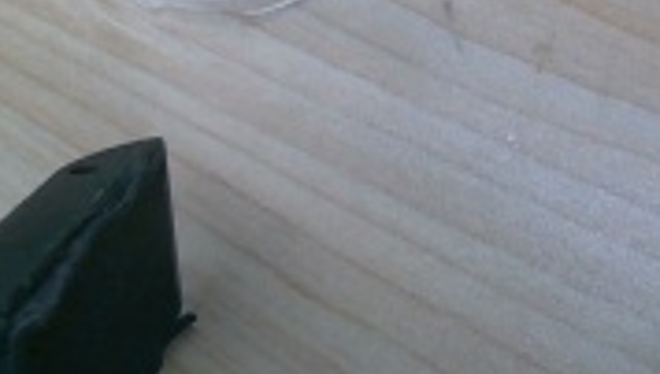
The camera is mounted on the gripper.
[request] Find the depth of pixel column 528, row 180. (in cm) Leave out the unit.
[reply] 10.9
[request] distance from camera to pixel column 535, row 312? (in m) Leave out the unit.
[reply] 0.101
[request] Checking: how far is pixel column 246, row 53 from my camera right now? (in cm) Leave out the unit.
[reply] 12.1
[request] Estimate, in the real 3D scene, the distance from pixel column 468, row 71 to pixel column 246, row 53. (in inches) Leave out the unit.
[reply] 1.3
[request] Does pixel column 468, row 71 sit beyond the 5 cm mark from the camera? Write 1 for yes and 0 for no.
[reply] 1
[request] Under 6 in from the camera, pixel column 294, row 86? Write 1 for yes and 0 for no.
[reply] 1
